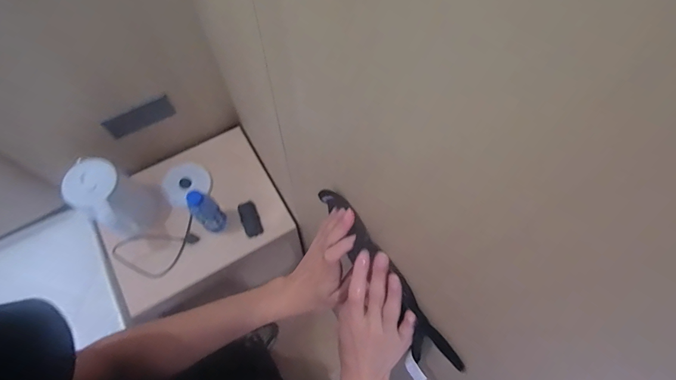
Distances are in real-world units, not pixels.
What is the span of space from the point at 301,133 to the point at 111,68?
44.5cm

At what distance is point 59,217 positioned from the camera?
1001 mm

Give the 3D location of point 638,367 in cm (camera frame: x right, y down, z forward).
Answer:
(71.1, 41.9, 87.0)

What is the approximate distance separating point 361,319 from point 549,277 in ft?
3.317

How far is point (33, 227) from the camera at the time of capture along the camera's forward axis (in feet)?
3.199

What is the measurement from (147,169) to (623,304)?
4.422 ft

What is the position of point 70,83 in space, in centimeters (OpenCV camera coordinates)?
(-54.8, -21.8, 75.3)

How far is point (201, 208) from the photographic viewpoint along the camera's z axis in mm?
859

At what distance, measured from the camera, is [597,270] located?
1.060 meters

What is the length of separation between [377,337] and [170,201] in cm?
80.4

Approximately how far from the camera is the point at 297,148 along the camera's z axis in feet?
3.229

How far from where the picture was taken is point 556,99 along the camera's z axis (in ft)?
2.606

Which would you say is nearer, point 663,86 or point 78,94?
point 663,86

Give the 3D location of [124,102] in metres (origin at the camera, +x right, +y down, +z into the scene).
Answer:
(-0.511, -0.209, 0.880)

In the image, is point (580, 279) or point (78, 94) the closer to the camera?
point (78, 94)

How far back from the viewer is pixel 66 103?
2.575 feet

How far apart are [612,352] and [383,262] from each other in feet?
3.067

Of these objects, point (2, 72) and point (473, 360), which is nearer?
point (2, 72)

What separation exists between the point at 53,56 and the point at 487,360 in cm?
136.4

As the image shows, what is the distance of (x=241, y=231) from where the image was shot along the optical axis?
0.995 m

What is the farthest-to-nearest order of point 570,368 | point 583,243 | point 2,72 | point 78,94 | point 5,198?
point 583,243 > point 570,368 > point 5,198 > point 78,94 > point 2,72

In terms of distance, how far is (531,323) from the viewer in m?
1.132

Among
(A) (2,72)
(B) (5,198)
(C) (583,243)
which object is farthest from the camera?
(C) (583,243)
